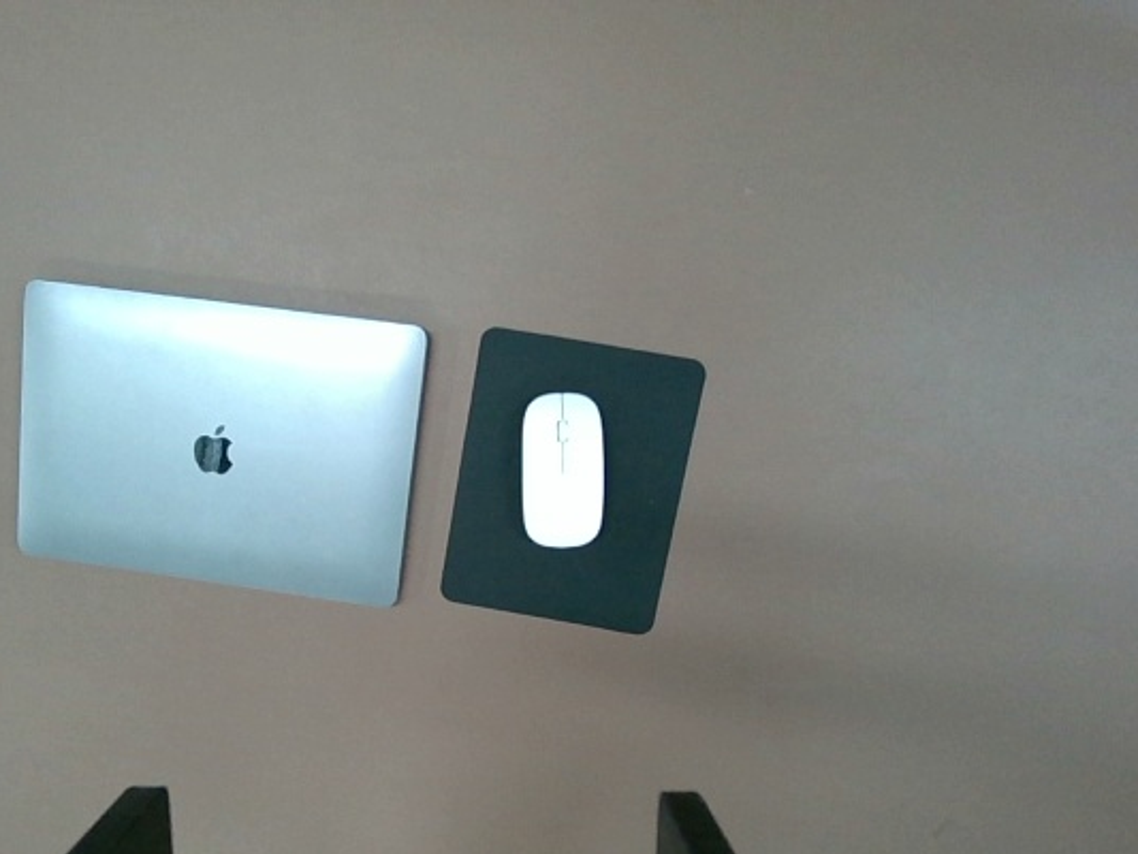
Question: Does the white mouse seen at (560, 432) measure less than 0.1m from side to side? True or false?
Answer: true

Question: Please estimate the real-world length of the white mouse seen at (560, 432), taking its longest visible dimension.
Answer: 0.111m

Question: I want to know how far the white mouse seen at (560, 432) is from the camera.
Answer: 0.588m

